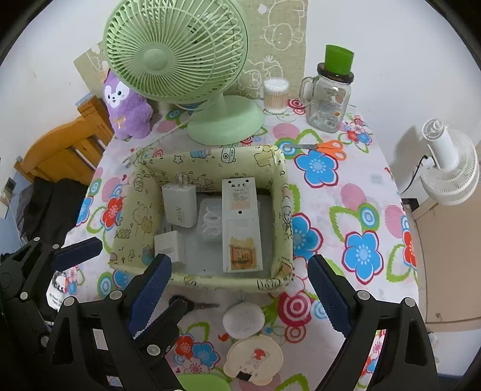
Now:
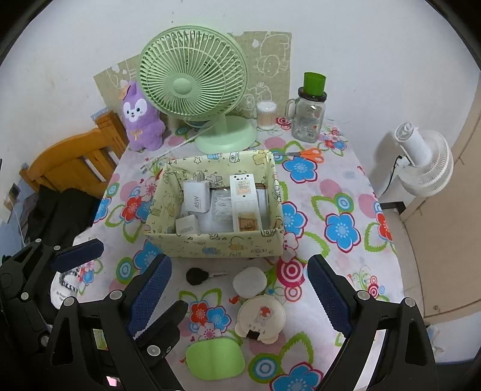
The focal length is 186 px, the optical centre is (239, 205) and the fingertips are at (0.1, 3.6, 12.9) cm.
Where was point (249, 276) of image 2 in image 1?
[243, 315]
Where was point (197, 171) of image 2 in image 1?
[180, 173]
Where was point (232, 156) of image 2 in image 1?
[225, 154]
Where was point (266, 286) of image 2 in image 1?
[264, 325]
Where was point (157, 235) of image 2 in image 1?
[127, 264]
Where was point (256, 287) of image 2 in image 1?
[251, 329]
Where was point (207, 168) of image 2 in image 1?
[192, 169]
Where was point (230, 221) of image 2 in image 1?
[221, 244]
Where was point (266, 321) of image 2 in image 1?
[260, 363]
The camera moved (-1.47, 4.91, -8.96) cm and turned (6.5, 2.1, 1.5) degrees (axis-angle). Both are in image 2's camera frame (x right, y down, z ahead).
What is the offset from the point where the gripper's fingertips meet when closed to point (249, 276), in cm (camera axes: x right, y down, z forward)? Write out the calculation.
Match in image 1: (243, 315)
Lens distortion: too large to triangulate
Estimated depth ≈ 28.1 cm
Right of the camera ≈ 1.6 cm
Down from the camera ≈ 11.4 cm
From the fingertips = (right, down, depth) - fingertips = (1.6, 11.4, 28.1) - (0.1, 3.6, 12.9) = (1.5, 7.8, 15.2) cm
Between the fingers? no
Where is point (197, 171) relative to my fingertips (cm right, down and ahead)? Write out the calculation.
Match in image 1: (180, 173)
Lens distortion: small
Without the rotation = (180, 173) rotated by (-6.5, -2.1, -1.5) degrees = (173, 196)
Parallax in y = 196 - 171 = 25 px
Pixels from centre = 196 - 205 = -9 px
Depth = (focal length * move down - pixels from centre * move ahead) / parallax = (186 * 4.91 - (-9) * (-8.96)) / 25 = (913.26 - 80.64) / 25 = 832.62 / 25 = 33.3 cm
Right of the camera ≈ -7.6 cm
Down from the camera ≈ -6.3 cm
From the fingertips = (right, down, depth) - fingertips = (-7.6, -6.3, 33.3) - (0.1, 3.6, 12.9) = (-7.7, -9.9, 20.4) cm
Between the fingers? no
